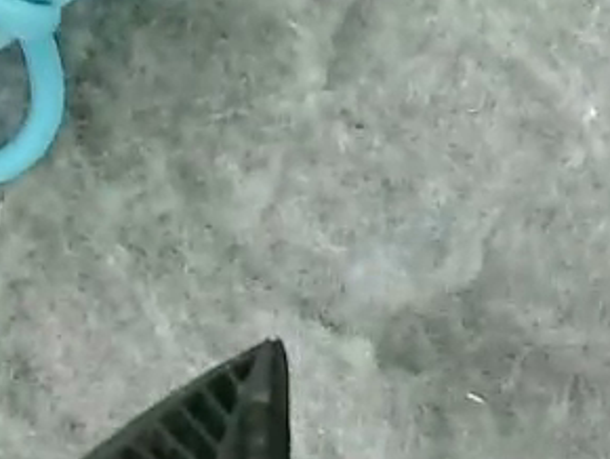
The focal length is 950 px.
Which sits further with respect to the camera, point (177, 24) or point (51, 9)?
point (177, 24)

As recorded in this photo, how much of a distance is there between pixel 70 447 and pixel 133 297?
31mm

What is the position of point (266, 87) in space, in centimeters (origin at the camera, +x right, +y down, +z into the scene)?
(-0.7, -2.7, 18.1)

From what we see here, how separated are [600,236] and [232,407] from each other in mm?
92

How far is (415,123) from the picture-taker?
18.1 centimetres

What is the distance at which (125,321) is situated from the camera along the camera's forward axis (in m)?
0.18

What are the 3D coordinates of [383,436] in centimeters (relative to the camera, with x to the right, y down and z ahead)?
(1.5, 4.0, 18.2)

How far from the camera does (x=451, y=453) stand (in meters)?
0.18

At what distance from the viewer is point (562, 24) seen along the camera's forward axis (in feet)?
0.59

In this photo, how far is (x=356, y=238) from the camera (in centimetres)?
18.2

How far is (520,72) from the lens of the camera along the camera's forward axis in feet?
0.59

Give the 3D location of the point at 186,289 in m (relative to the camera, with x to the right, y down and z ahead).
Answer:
(-0.023, 0.011, 0.182)

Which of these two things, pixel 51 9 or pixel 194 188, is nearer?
pixel 51 9

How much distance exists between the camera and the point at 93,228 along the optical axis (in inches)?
7.17

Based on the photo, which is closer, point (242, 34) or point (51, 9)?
point (51, 9)

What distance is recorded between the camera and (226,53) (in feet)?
0.60

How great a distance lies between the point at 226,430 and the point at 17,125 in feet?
0.30

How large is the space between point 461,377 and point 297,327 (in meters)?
0.03

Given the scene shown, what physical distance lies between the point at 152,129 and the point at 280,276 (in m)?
0.04

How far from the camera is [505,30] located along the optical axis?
0.18 metres
